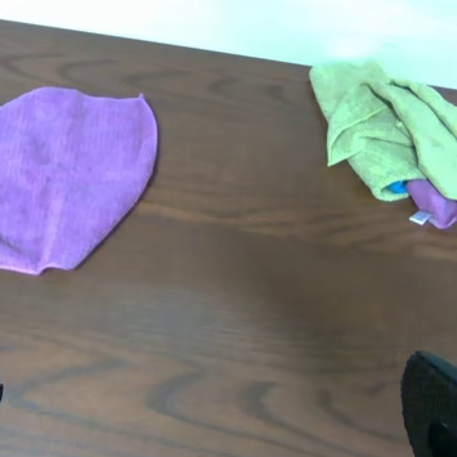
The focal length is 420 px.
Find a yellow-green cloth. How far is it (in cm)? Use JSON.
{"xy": [401, 134], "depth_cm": 54.3}
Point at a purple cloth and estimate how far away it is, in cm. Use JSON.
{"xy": [447, 210], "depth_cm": 52.9}
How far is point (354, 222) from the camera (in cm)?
54.4
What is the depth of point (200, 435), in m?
0.398
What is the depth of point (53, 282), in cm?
46.4
